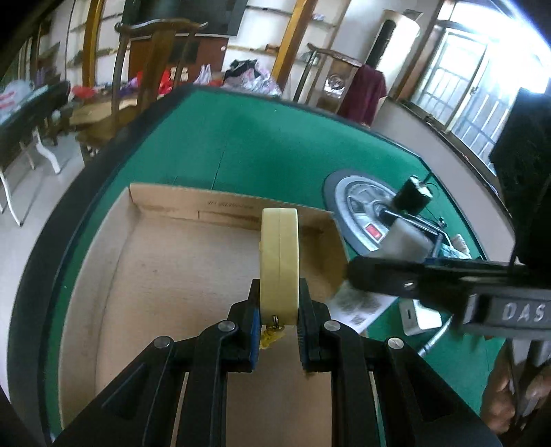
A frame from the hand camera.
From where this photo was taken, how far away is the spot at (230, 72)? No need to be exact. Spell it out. one hundred thirty-nine centimetres
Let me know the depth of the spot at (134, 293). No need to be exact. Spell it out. thirteen centimetres
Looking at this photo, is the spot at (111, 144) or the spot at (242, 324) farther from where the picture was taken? the spot at (111, 144)
